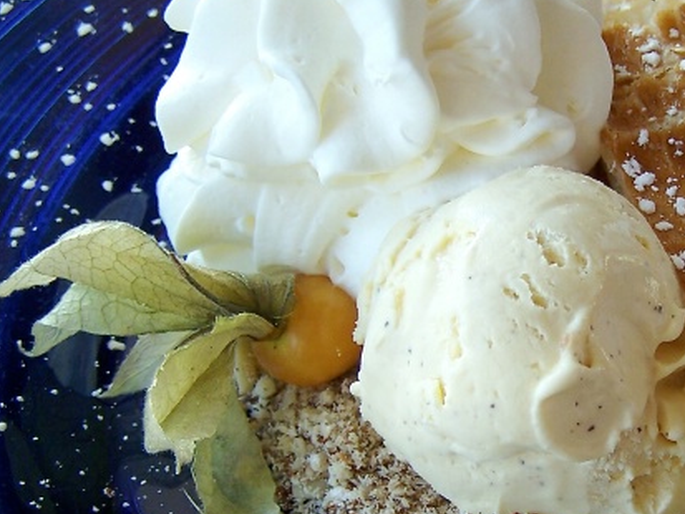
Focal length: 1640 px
Tell me how far into the scene the orange berry at (312, 335) sits, measured from the camera. (in cm) A rough figure will do. Answer in a sentence.
Answer: From the viewpoint of this photo, the orange berry at (312, 335) is 25 cm away.
Report the depth value at the spot at (236, 204). (in cm) A rough figure will do. Answer in a sentence.
Answer: The image puts the spot at (236, 204) at a depth of 25 cm.
what's the real distance the spot at (228, 57) to the orange berry at (312, 335)
(in cm) A rough figure will do. Answer in a sentence.
Answer: The straight-line distance between the spot at (228, 57) and the orange berry at (312, 335) is 4 cm.
